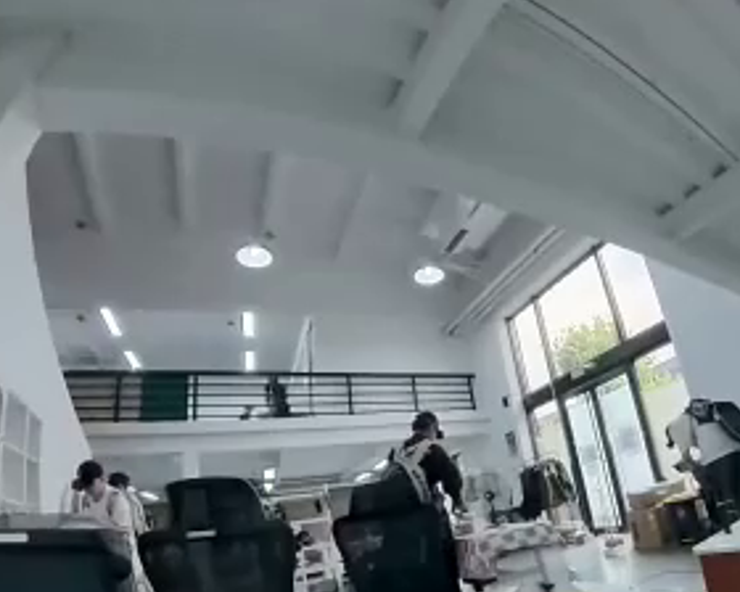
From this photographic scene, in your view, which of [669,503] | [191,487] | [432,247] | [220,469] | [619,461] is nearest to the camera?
[191,487]

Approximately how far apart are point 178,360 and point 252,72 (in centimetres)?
672.2

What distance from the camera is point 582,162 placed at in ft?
6.72

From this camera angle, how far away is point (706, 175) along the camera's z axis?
197.8 cm

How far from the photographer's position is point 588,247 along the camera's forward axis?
5.79m

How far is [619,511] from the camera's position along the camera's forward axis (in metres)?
4.33

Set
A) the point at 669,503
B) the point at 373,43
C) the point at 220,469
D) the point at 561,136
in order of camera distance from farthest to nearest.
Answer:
1. the point at 220,469
2. the point at 669,503
3. the point at 561,136
4. the point at 373,43

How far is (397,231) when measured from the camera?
7451 millimetres

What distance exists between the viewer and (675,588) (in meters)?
1.87

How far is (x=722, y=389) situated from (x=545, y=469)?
309.7 centimetres

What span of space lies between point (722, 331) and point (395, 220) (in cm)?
542.5

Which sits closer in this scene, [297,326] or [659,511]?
[659,511]

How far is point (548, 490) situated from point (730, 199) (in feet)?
16.40

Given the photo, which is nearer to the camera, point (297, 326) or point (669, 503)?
point (669, 503)

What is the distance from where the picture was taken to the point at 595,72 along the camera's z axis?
1.58 m

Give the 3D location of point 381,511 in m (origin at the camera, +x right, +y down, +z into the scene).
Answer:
(0.001, 1.021, 1.798)

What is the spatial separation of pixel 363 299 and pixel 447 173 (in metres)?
6.43

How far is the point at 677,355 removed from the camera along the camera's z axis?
3776 mm

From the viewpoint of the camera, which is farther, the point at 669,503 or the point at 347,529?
the point at 669,503

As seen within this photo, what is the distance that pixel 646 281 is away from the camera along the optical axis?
4.69 metres

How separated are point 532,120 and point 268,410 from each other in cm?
662.1

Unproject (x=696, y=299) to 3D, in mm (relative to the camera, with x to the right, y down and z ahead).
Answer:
(3723, -140, 3663)

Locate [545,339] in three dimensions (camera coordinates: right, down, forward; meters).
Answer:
(2.960, 0.684, 6.413)
